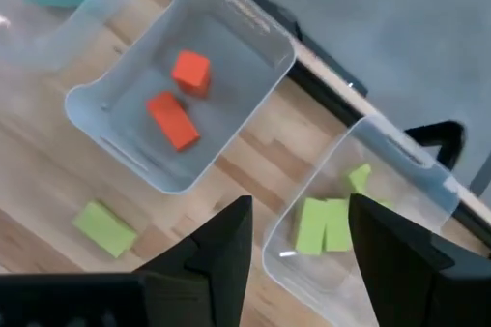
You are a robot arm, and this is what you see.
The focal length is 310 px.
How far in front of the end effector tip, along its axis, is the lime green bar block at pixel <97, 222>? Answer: 19.6 centimeters
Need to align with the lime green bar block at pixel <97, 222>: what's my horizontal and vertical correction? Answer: 20.7 centimeters to the left, then 13.4 centimeters down
